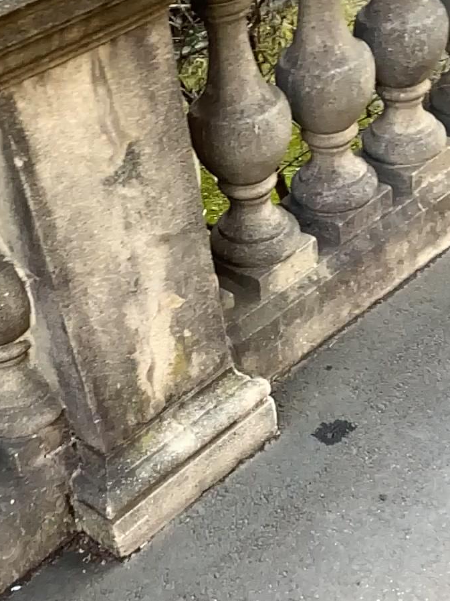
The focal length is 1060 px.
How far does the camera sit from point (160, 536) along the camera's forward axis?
193 cm

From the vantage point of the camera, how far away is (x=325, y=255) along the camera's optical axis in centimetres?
228

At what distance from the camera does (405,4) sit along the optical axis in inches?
87.5

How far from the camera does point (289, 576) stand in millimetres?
1829

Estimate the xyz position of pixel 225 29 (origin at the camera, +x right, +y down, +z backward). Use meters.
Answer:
(0.00, -0.48, -1.88)

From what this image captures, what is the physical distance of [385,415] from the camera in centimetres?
214

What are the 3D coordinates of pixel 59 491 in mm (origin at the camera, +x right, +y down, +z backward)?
(-294, 338, -1869)

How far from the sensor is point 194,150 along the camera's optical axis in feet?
6.59

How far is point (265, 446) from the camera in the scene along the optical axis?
2.08m

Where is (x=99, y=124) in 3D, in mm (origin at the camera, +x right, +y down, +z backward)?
(-189, -264, -1585)

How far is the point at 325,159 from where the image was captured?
2.21 m

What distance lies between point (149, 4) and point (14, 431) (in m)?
0.77

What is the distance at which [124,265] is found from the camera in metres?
1.73
